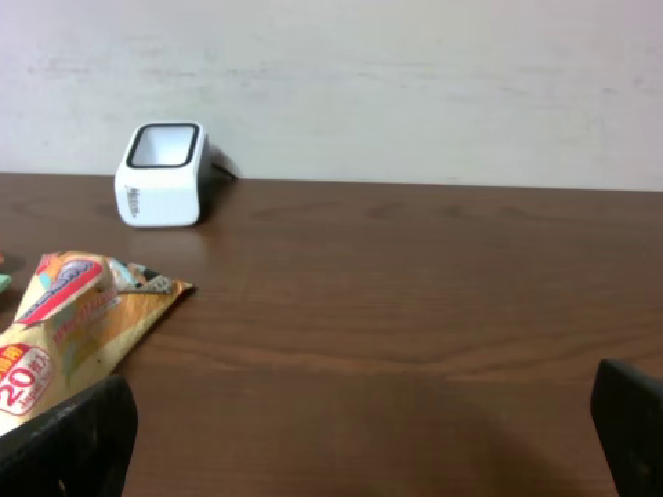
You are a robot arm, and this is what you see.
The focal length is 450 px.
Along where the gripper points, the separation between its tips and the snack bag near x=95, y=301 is 19.1 cm.
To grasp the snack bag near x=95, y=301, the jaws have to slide left.
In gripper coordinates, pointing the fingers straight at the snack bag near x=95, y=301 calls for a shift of 17.9 cm to the left and 9.1 cm down.
